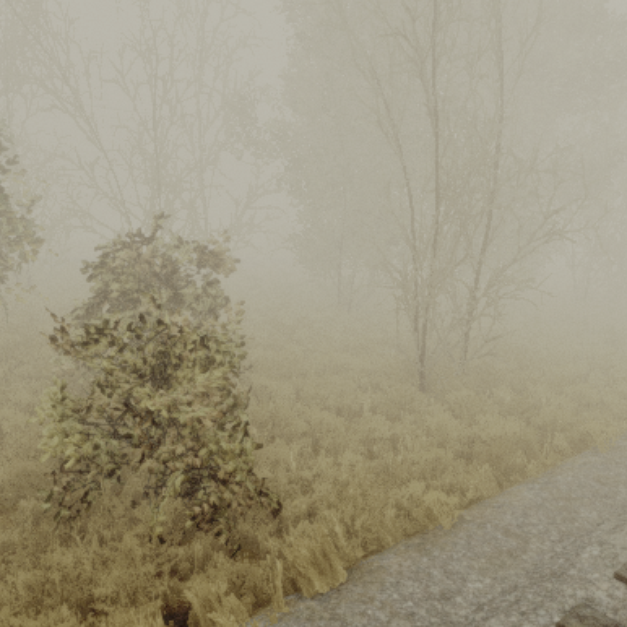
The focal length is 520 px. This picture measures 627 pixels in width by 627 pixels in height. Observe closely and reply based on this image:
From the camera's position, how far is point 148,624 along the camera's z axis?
141 inches

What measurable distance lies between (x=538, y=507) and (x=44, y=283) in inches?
815

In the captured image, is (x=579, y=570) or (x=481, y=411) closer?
(x=579, y=570)

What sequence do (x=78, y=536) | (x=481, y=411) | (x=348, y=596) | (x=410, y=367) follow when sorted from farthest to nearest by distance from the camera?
1. (x=410, y=367)
2. (x=481, y=411)
3. (x=78, y=536)
4. (x=348, y=596)

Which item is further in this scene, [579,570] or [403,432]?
[403,432]

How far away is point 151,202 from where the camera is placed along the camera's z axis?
17.5 metres

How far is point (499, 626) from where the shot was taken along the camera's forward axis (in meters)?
3.64

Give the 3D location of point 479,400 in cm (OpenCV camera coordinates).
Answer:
(291, 155, 887)

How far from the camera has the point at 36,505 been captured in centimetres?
578

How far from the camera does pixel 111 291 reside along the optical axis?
9.07m

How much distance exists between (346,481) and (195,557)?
2.23 metres

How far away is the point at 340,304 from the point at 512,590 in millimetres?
14584

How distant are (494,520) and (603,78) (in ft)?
62.2

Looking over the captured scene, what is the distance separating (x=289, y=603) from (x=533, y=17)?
21523mm

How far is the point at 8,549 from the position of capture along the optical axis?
17.6 feet

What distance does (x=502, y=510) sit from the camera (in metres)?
5.54

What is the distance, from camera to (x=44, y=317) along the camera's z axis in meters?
15.3

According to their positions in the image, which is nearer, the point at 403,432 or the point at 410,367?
the point at 403,432

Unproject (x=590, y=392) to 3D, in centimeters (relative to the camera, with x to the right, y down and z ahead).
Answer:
(542, 158, 990)

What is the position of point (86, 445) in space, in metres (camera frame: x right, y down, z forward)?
(-2.10, 1.25, 4.79)

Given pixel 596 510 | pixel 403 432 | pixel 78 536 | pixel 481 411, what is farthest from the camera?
pixel 481 411

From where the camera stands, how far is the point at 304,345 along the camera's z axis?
14.0m

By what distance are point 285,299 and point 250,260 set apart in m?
18.8
